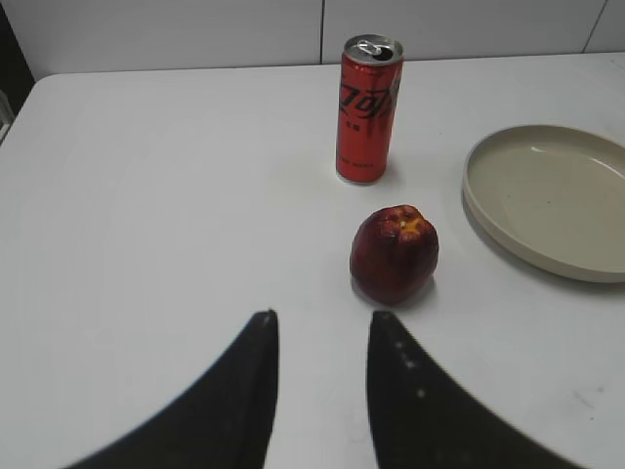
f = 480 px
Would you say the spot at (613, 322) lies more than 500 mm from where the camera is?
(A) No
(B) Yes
(A)
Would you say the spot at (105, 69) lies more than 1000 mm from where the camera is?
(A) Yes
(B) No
(B)
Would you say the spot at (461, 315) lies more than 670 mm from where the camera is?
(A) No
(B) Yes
(A)
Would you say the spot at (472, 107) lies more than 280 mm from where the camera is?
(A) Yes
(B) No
(A)
